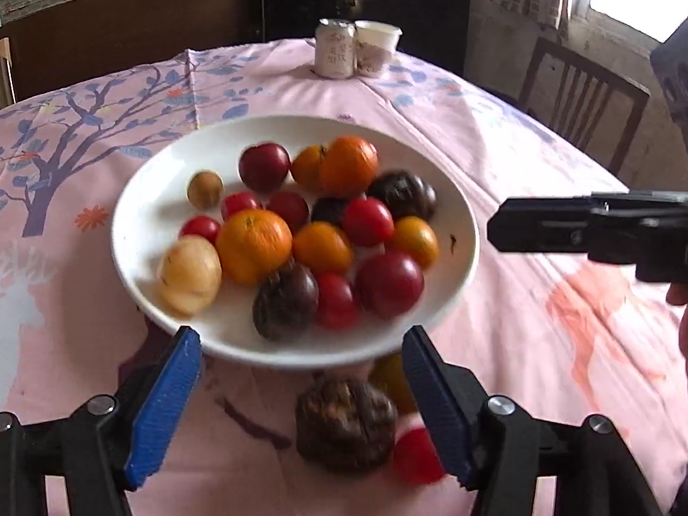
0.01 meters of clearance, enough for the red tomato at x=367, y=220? no
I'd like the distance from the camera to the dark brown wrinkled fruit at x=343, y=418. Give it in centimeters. It's 13.6 centimeters away.
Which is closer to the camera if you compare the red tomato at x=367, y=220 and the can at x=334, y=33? Should be the red tomato.
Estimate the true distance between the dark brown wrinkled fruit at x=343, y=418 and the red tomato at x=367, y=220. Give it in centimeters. About 11.9 centimeters.
